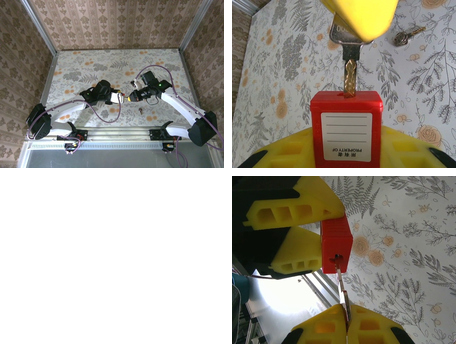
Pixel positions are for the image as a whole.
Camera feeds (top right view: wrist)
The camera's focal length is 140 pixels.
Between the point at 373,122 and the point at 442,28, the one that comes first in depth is the point at 373,122.
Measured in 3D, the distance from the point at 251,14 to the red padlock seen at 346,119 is 32 inches.
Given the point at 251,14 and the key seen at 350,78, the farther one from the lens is the point at 251,14.
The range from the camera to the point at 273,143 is 3 inches.
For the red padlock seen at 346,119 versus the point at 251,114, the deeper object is the point at 251,114.
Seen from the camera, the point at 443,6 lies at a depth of 8 inches.
